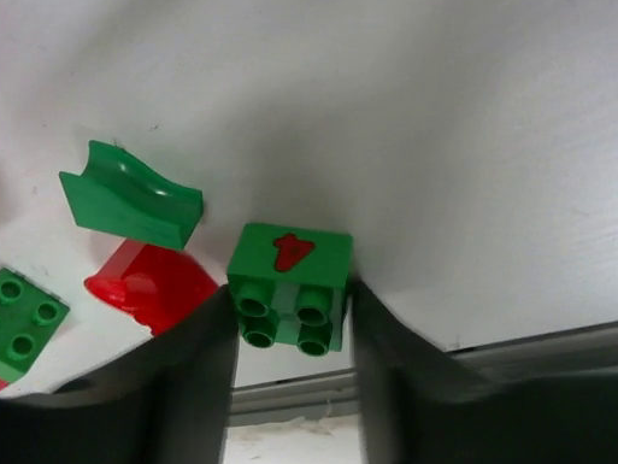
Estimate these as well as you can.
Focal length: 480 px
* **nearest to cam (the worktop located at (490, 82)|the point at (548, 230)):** The worktop located at (490, 82).
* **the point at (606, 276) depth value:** 12.3 cm.
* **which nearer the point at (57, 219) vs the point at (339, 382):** The point at (57, 219).
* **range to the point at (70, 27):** 10.7 cm.
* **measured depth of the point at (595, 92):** 9.1 cm.
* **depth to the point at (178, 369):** 8.2 cm.
